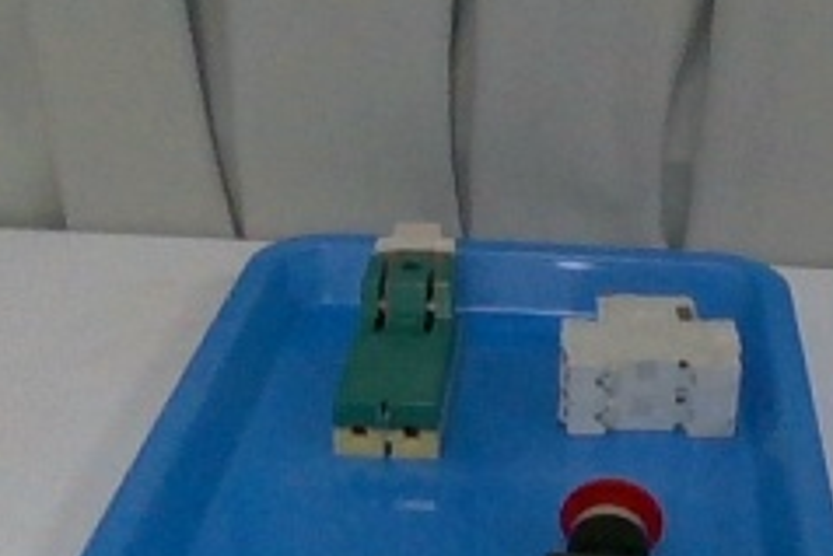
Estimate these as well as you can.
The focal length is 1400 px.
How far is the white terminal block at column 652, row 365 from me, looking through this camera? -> 58.8 cm.
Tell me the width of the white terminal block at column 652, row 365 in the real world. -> 7.3 cm.
